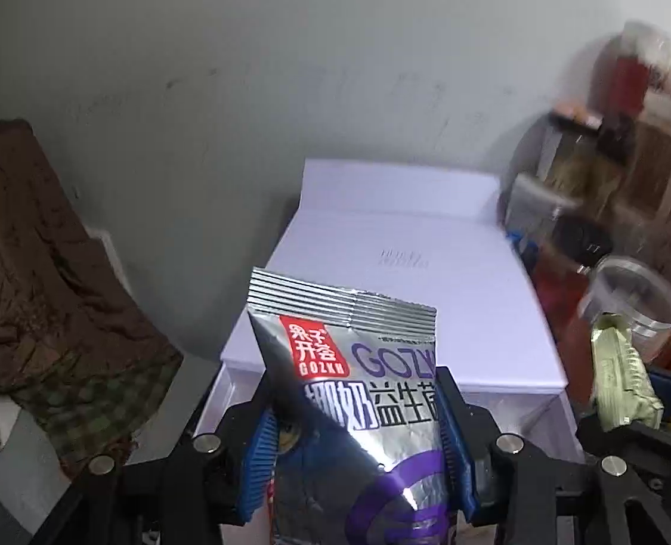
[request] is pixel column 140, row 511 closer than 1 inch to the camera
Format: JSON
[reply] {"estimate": false}
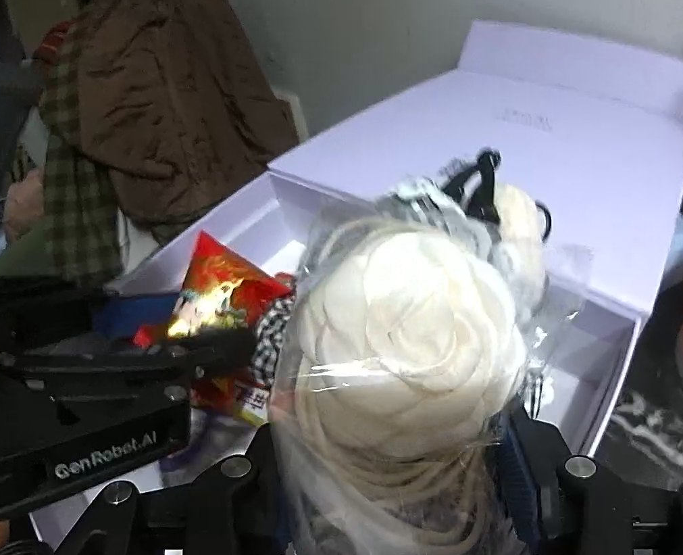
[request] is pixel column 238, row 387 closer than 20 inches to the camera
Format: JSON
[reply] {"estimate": true}
